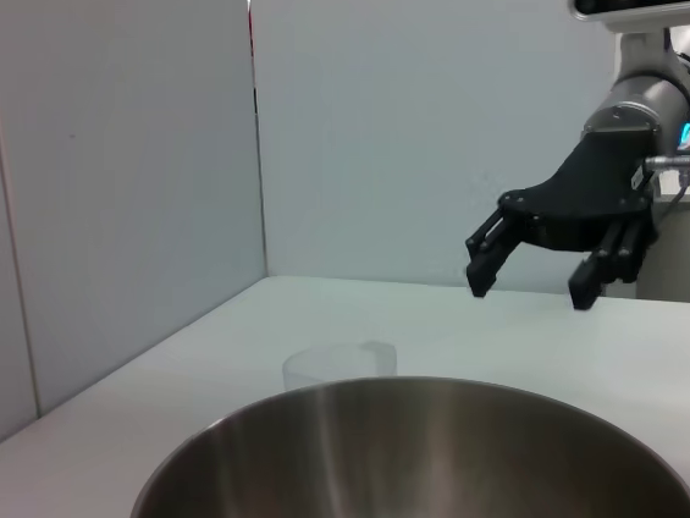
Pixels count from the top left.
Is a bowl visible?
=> yes
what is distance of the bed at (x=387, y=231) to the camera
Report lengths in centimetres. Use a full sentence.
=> I can't tell, because I don't see any bed.
